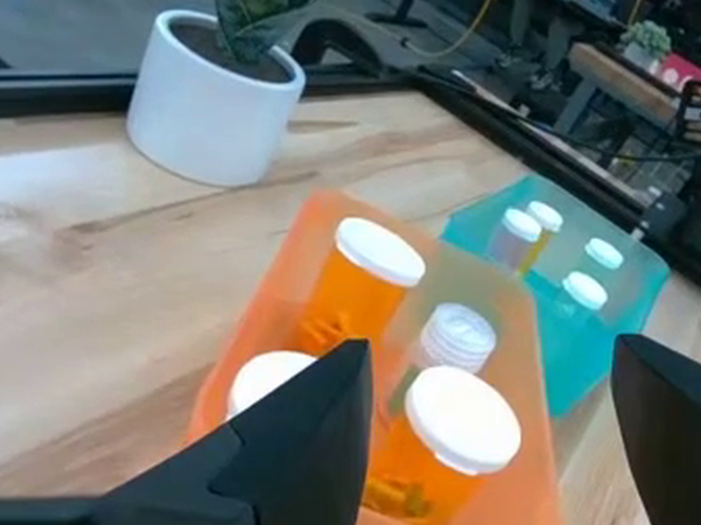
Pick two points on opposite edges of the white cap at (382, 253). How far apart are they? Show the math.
Real size: about 4.2 cm
Edge pixels: (339, 228), (422, 276)
Apparent size = sqrt((422 - 339)^2 + (276 - 228)^2) = 96 px
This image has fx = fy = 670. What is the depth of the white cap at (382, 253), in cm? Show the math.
Distance from the camera = focal length * real size / apparent size = 670 * 4.2 / 96 = 29.3 cm
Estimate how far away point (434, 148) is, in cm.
67.0
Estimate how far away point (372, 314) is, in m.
0.29
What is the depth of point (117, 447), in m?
0.26
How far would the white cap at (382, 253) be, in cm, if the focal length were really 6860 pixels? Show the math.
Distance from the camera = focal length * real size / apparent size = 6860 * 4.2 / 96 = 300.1 cm
